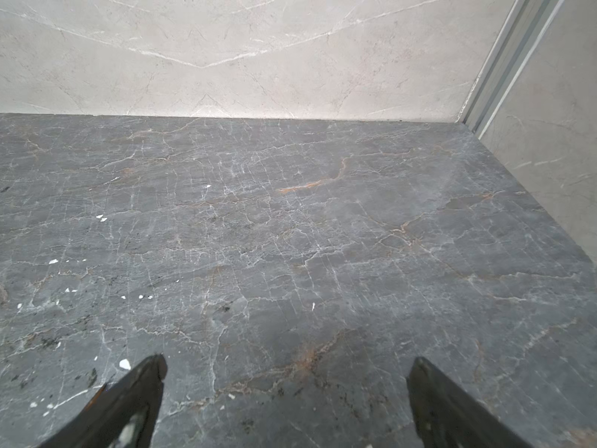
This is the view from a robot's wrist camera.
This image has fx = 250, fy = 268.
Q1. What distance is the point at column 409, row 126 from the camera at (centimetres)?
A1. 41.1

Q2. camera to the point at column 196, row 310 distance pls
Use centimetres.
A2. 19.2

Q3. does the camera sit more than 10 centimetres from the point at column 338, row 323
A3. yes

